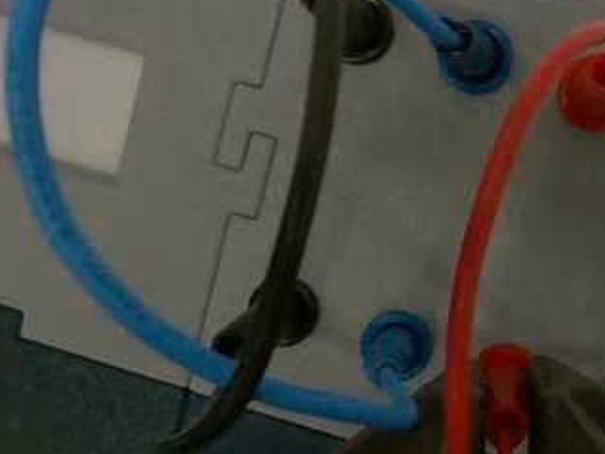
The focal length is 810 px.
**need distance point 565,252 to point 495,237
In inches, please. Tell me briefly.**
Somewhere around 0.5 in.

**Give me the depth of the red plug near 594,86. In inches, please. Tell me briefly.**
5.3 in or so.

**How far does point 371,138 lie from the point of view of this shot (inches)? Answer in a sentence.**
Point 371,138 sits about 6.2 in away.

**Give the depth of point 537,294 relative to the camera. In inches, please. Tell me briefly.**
Roughly 5.9 in.

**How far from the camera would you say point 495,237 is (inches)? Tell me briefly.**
Estimated at 6.0 in.

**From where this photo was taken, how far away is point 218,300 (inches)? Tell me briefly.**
Maybe 6.6 in.

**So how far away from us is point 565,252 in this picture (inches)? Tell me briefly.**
Approximately 5.8 in.

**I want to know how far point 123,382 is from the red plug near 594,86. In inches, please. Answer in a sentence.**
They're about 4.3 in apart.

